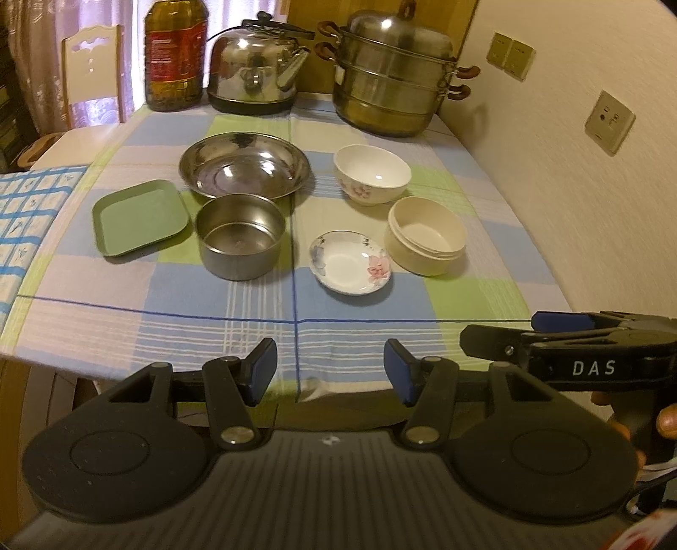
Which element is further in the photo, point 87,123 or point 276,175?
point 87,123

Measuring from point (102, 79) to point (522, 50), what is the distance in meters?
1.672

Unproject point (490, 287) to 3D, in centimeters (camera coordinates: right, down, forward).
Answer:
(24.2, 3.0, 43.6)

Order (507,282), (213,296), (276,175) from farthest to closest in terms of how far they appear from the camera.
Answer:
(276,175) > (507,282) > (213,296)

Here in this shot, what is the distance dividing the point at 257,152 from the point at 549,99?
599mm

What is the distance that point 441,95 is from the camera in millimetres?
622

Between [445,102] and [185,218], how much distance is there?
846 mm

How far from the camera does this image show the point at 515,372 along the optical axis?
81mm

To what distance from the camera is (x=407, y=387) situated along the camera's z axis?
0.097m

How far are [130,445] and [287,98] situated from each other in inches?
30.65

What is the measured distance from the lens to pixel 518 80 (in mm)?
533

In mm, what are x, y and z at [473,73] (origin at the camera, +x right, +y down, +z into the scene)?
(314, -430, 547)

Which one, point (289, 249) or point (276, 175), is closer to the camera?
point (289, 249)

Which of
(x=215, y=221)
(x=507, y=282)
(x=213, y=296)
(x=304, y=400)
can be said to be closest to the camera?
(x=304, y=400)

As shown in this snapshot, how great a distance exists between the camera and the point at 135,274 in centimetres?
34.2

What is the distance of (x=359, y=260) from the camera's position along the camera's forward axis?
1.382 feet

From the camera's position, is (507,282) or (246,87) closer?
(507,282)

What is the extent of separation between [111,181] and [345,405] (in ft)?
1.688

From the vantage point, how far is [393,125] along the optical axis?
0.657 m

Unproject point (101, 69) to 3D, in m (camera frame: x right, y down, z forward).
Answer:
(-1.094, -0.948, 0.970)

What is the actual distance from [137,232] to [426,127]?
2.241 feet

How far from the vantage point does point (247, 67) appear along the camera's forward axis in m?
0.580

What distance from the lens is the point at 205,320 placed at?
327 millimetres
